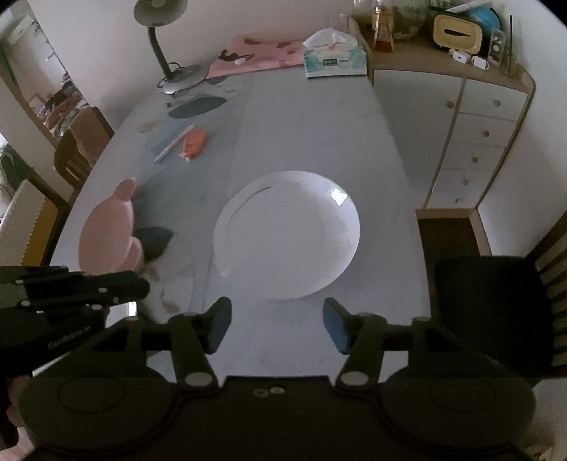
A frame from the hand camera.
drawer cabinet visible: Yes
farther from camera (the spot at (75, 99) vs the spot at (386, 144)): The spot at (75, 99)
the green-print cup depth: No green-print cup visible
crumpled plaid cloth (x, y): Not in view
measured depth of the spot at (163, 40): 74.5cm
